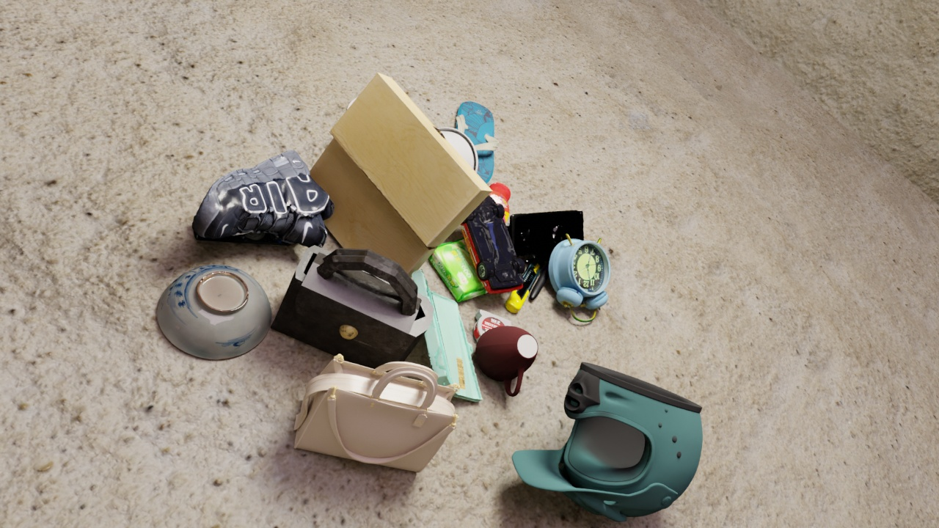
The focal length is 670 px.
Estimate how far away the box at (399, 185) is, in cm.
104.6
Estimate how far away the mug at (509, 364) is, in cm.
104.3
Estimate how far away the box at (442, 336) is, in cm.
103.0
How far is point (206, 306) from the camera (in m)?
0.881
